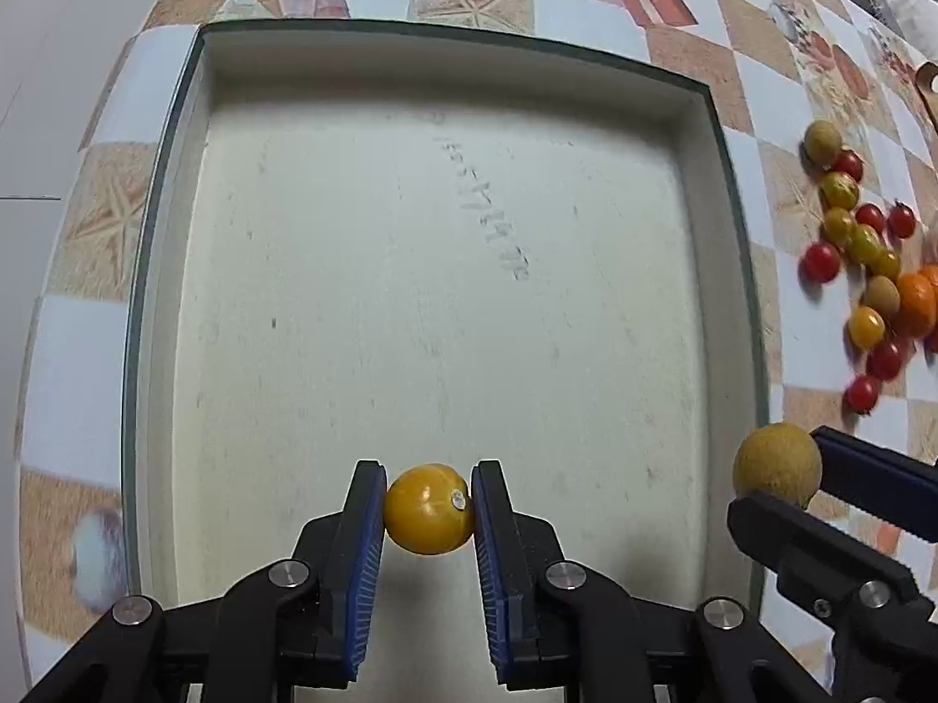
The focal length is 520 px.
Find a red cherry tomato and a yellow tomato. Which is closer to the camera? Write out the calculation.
Red cherry tomato: at (821, 261), depth ≈ 20.0 cm
Yellow tomato: at (426, 510), depth ≈ 11.1 cm
Depths: 11.1 < 20.0
Closer to the camera: yellow tomato
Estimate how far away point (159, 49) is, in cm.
18.5
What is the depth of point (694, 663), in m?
0.062
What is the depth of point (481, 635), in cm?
16.3
